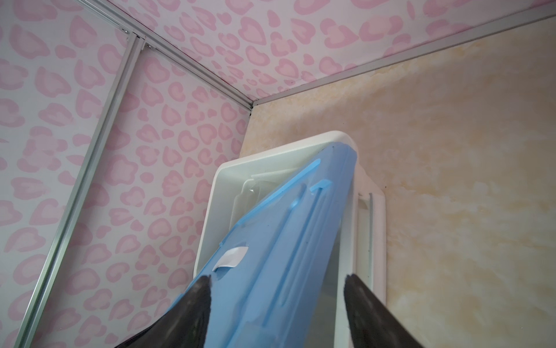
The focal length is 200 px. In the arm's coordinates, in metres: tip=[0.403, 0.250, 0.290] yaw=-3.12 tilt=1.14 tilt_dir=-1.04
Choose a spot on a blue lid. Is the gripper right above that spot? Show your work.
Blue lid: pixel (265, 293)
Spot straight below the gripper: (420, 276)
Error right in the picture ≈ -0.047 m
Error up in the picture ≈ -0.007 m
Picture right, in the arm's axes = (cos(yaw), sin(yaw)) = (cos(-3.12), sin(-3.12)) = (-1.000, -0.022)
Picture up, in the arm's axes = (-sin(yaw), cos(yaw)) = (0.022, -1.000)
Move = error right × picture right + error up × picture up = -0.047 × (-1.000, -0.022) + (-0.007) × (0.022, -1.000) = (0.047, 0.008) m
Target = tip + move = (0.403, 0.250) + (0.047, 0.008) = (0.450, 0.258) m
Length of the move = √(0.047² + 0.008²) = 0.048 m
Lined up (within 0.02 m)? 0.048 ≥ 0.02, so no
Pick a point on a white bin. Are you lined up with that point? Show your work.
White bin: pixel (248, 177)
Spot straight below the gripper: (420, 276)
Error right in the picture ≈ -0.245 m
Error up in the picture ≈ 0.186 m
Picture right, in the arm's axes = (cos(yaw), sin(yaw)) = (cos(-3.12), sin(-3.12)) = (-1.000, -0.022)
Picture up, in the arm's axes = (-sin(yaw), cos(yaw)) = (0.022, -1.000)
Move = error right × picture right + error up × picture up = -0.245 × (-1.000, -0.022) + 0.186 × (0.022, -1.000) = (0.249, -0.181) m
Target = tip + move = (0.403, 0.250) + (0.249, -0.181) = (0.652, 0.069) m
Length of the move = √(0.249² + (-0.181)²) = 0.308 m
Lined up (within 0.02 m)? 0.308 ≥ 0.02, so no
